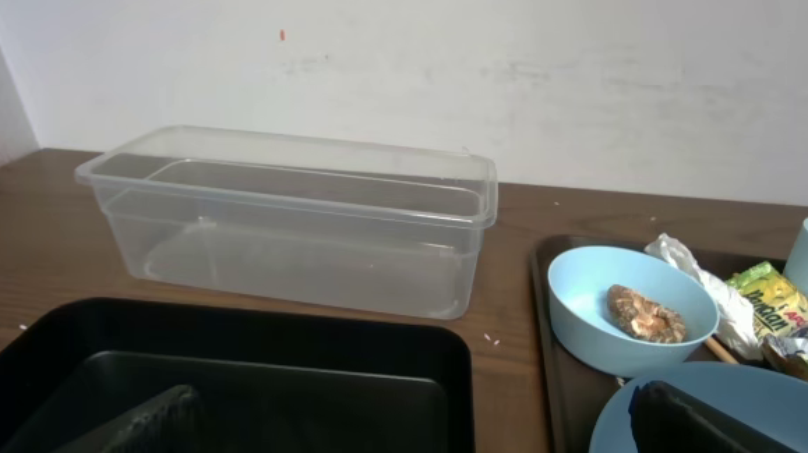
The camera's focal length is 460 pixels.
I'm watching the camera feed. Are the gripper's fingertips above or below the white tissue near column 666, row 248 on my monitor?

below

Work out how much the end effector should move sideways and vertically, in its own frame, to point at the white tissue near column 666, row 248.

right: 20.3 cm / down: 9.2 cm

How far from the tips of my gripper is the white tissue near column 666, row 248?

~34.4 cm

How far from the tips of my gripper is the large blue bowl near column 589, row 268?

~32.7 cm

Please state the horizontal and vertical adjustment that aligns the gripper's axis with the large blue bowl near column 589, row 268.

right: 14.5 cm / down: 11.4 cm

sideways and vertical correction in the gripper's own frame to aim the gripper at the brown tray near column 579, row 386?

right: 11.0 cm / down: 15.0 cm

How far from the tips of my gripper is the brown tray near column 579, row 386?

~24.9 cm

